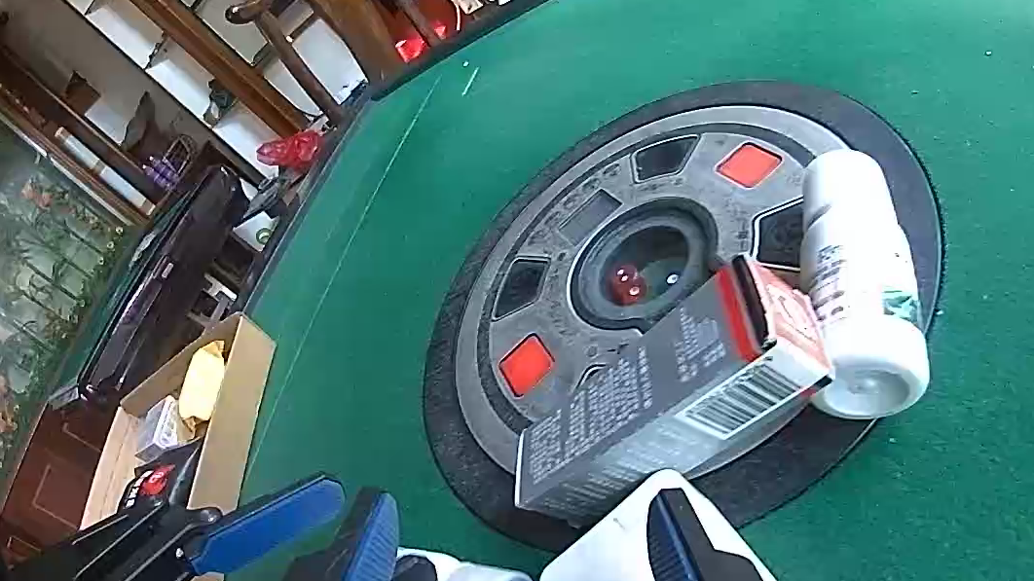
- Can you estimate how wide the box located at (x=730, y=363) actually is? Use a full sentence.
- Side to side, the width of the box located at (x=730, y=363) is about 38 mm.
